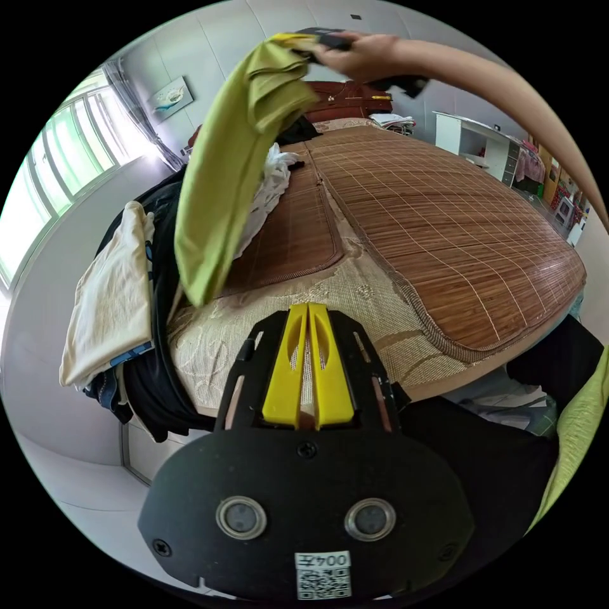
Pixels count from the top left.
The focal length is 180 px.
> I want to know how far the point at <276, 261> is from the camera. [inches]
12.4 in
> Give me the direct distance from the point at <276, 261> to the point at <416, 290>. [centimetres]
23.3 cm
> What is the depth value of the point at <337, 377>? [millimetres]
75 mm
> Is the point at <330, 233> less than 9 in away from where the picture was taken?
No
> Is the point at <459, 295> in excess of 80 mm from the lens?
Yes
